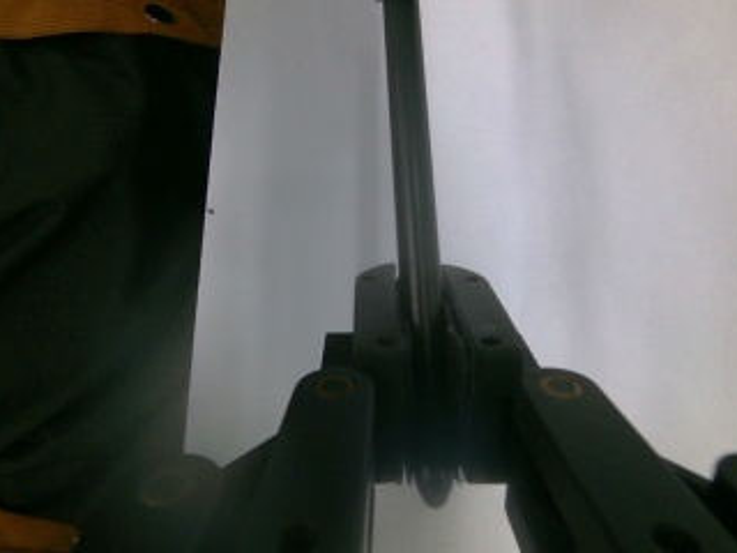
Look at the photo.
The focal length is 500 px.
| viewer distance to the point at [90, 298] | 21.6 cm |
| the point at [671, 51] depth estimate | 15.1 cm |
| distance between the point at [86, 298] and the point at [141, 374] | 4.2 cm |
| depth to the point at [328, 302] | 17.1 cm |
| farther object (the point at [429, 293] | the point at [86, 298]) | The point at [86, 298] |
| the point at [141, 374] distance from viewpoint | 22.9 cm |
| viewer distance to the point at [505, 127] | 16.1 cm |
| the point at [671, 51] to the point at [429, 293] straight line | 12.4 cm |
